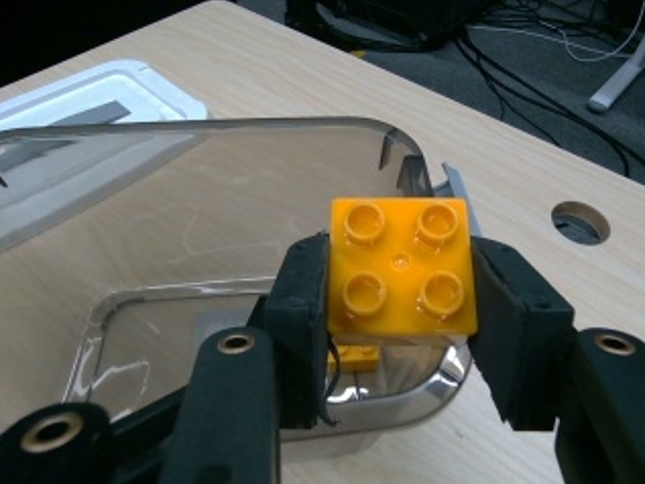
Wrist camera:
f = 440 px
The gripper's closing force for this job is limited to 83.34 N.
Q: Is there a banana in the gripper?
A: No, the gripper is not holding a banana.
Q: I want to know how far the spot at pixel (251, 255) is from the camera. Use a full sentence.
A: The distance from the camera to the spot at pixel (251, 255) is 31.7 centimeters.
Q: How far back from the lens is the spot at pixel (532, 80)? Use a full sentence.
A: The spot at pixel (532, 80) sits 160.2 centimeters from the camera.
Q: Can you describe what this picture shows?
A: A black gripper holds a yellow-orange toy brick above a clear plastic container on a light wooden table, with another similarly coloured piece visible below.
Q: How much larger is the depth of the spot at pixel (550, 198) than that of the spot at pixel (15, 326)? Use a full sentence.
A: The spot at pixel (550, 198) is farther from the camera than the spot at pixel (15, 326) by 10.5 centimeters.
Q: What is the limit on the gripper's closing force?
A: The closing force is limited to 83.34 N.
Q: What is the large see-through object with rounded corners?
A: A clear plastic container
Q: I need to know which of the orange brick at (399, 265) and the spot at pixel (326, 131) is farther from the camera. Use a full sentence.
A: Of the orange brick at (399, 265) and the spot at pixel (326, 131), the one with the larger depth is the spot at pixel (326, 131).
